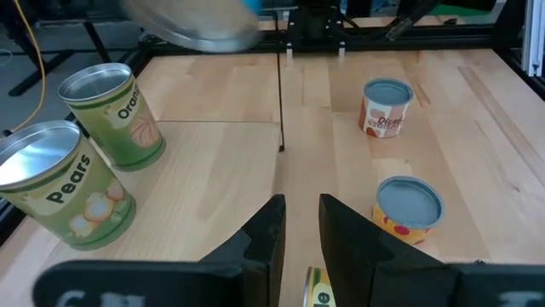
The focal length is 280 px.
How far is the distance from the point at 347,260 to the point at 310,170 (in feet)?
0.941

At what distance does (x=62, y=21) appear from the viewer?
304.1 cm

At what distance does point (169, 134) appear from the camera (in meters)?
0.355

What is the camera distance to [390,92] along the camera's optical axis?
1.203 feet

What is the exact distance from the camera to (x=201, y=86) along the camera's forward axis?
1.693 ft

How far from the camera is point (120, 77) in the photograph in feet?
0.914

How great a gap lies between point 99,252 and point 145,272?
0.862ft

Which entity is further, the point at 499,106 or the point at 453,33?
the point at 453,33

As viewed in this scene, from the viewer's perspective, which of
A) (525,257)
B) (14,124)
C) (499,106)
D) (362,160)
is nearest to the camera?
(525,257)

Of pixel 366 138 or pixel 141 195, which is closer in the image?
pixel 141 195

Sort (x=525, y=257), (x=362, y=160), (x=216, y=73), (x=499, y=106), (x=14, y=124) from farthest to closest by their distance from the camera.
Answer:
1. (x=14, y=124)
2. (x=216, y=73)
3. (x=499, y=106)
4. (x=362, y=160)
5. (x=525, y=257)

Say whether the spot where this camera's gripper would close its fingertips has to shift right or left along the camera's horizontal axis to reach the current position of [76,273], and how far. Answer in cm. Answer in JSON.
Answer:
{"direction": "left", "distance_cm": 3.6}

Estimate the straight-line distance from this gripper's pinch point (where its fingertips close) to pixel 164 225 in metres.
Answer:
0.196

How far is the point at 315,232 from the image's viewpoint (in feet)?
0.977

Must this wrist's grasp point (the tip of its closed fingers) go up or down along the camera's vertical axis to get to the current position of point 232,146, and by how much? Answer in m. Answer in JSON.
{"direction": "up", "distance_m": 0.031}

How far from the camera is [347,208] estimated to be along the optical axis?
91 mm

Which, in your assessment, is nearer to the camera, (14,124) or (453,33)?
(453,33)

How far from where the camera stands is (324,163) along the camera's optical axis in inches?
14.43

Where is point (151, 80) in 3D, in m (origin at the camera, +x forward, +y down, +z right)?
(0.545, -0.151, -0.246)

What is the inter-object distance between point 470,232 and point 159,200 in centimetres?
32.4

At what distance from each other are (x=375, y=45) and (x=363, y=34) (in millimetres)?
39

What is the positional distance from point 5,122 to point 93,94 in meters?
2.417

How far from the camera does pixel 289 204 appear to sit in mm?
325

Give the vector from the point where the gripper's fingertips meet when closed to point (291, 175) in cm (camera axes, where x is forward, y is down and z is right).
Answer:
(24.6, 0.5, 1.1)

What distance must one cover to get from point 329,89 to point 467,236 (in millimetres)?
301

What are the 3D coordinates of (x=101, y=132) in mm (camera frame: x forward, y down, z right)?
(274, -24, -173)

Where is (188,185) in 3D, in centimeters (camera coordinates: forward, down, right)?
(29.4, 3.1, -9.2)
